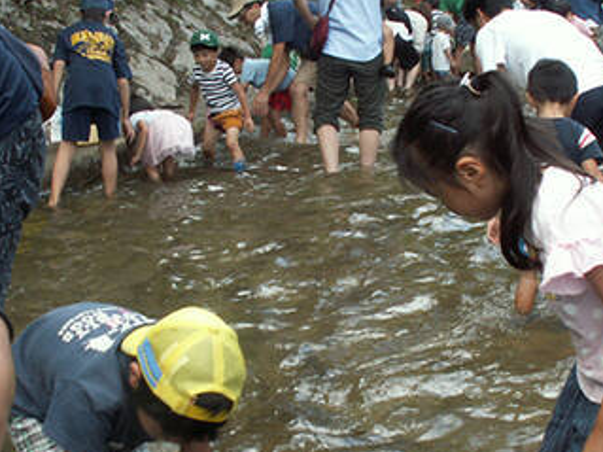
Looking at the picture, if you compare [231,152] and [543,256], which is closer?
[543,256]

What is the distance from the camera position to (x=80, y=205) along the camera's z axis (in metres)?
7.34

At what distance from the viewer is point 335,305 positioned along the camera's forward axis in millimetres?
4777

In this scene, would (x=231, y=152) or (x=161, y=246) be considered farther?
(x=231, y=152)

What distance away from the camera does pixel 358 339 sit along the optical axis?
4.33m

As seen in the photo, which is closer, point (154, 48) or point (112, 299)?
point (112, 299)

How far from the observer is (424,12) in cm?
1428

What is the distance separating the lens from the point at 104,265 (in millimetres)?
5635

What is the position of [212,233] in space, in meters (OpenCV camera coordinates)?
(-0.57, 0.05, 6.31)

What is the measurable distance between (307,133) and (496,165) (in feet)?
24.0

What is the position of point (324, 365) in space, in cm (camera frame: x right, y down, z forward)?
(9, 58, 408)

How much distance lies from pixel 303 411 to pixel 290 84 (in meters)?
5.95

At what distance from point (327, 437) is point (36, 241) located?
331cm

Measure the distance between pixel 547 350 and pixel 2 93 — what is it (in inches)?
96.0

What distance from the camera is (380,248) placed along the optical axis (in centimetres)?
569

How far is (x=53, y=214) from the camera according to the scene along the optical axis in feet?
23.0

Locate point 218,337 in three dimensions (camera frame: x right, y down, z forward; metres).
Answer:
(-0.18, 0.25, 2.19)

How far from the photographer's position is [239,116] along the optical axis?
871 cm

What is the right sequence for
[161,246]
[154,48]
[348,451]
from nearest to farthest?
[348,451] < [161,246] < [154,48]

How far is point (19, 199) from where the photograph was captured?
2.92 m

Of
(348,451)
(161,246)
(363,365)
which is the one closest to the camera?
(348,451)

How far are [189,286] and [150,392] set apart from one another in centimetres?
300

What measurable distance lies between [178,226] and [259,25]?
9.90ft
